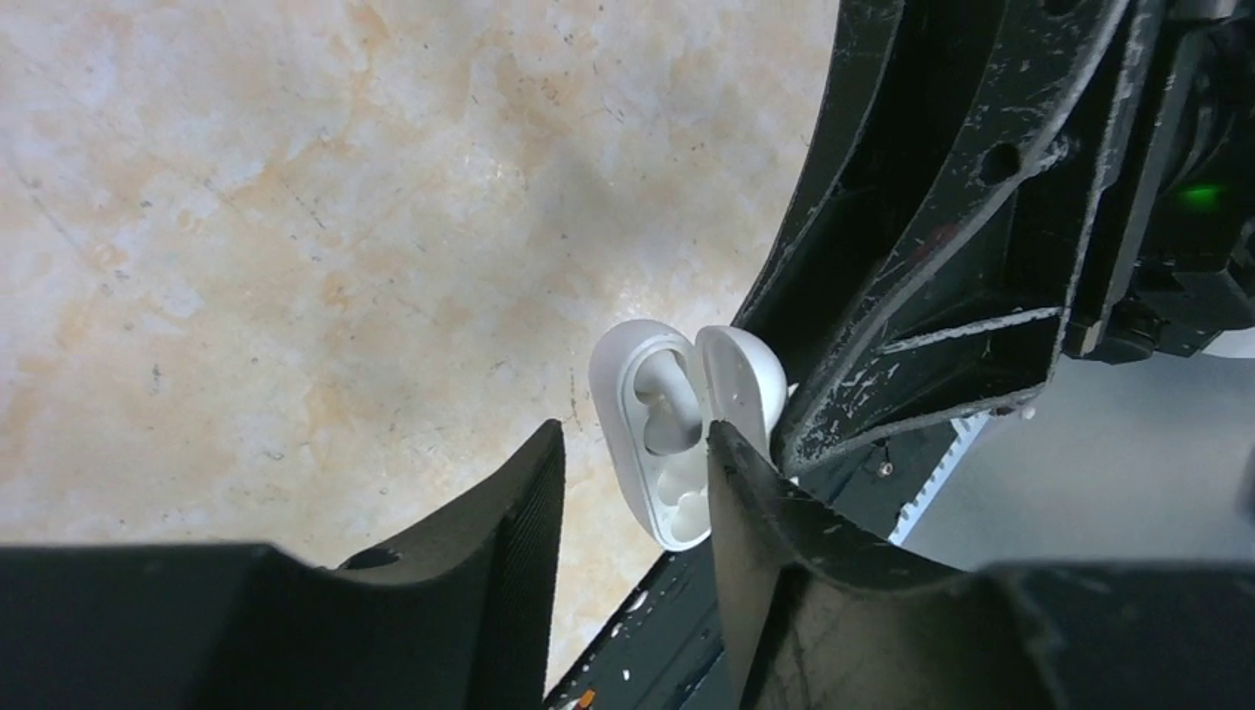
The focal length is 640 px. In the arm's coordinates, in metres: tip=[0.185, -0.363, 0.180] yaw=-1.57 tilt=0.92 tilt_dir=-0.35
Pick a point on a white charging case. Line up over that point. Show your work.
White charging case: at (712, 380)
Spot straight below the gripper: (634, 436)
Gap right in the picture ≈ 0.018 m
Gap up in the picture ≈ 0.013 m
Picture right, in the arm's axes = (cos(yaw), sin(yaw)) = (cos(-1.57), sin(-1.57)) = (0.001, -1.000)
Picture up, in the arm's axes = (-sin(yaw), cos(yaw)) = (1.000, 0.001)
Move = gap right · picture right + gap up · picture up = 0.018 · (0.001, -1.000) + 0.013 · (1.000, 0.001) = (0.013, -0.018) m
Target = tip + move = (0.185, -0.363) + (0.013, -0.018) = (0.198, -0.381) m
Length of the move = √(0.013² + (-0.018)²) = 0.022 m
Already lined up (within 0.02 m)? 0.022 ≥ 0.02, so no
